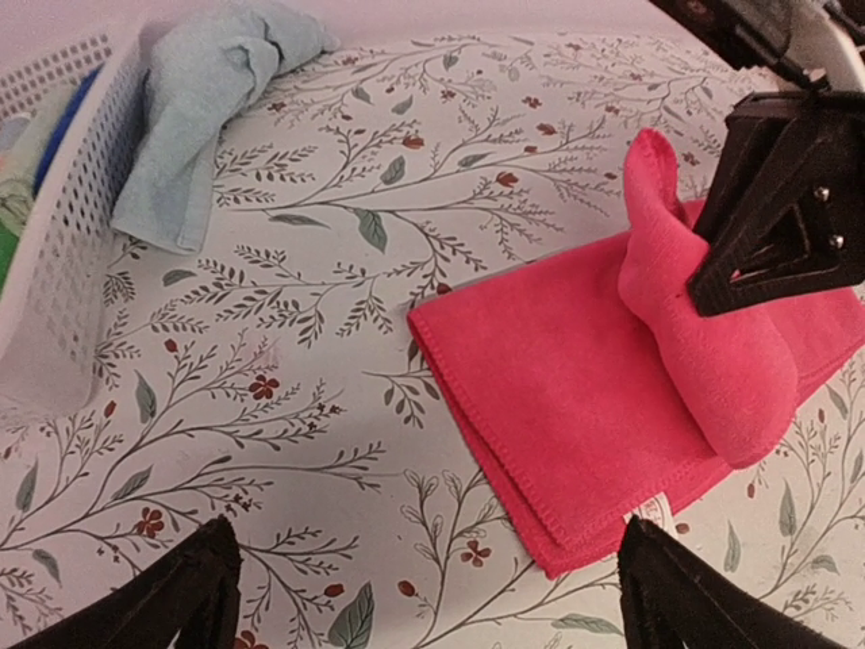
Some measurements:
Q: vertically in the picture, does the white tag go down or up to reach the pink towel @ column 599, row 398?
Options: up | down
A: up
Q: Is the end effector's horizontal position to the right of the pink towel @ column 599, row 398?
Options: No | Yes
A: No
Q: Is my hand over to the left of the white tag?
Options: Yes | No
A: Yes
